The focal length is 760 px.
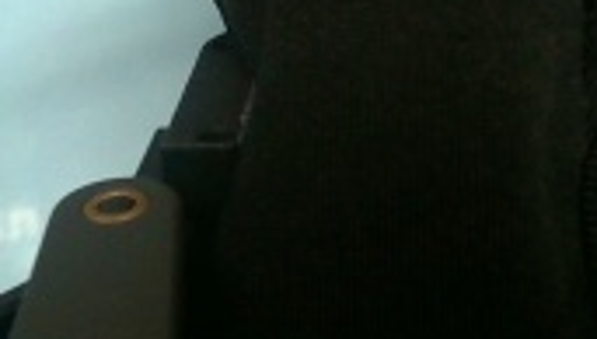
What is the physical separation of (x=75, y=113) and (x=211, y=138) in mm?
132

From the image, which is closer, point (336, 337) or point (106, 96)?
point (336, 337)

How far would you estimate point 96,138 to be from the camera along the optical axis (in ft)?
0.678

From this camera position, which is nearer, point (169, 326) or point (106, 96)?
point (169, 326)

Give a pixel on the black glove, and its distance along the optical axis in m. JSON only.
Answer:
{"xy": [431, 40], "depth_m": 0.072}

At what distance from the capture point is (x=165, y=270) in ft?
0.229

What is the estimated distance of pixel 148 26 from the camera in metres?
0.210

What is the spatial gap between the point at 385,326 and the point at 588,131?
0.093 feet

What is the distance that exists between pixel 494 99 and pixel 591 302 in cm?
2.2

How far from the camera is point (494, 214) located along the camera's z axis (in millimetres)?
71

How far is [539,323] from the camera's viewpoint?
71 millimetres

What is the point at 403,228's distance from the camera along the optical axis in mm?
72

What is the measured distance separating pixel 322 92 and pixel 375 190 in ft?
0.036

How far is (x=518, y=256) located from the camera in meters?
0.071

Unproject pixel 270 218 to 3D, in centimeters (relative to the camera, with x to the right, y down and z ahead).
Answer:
(-0.3, 0.5, 7.5)

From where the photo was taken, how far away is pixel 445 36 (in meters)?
0.072

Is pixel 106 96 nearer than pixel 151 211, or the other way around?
pixel 151 211

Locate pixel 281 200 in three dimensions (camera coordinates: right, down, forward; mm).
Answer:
(-2, 3, 75)
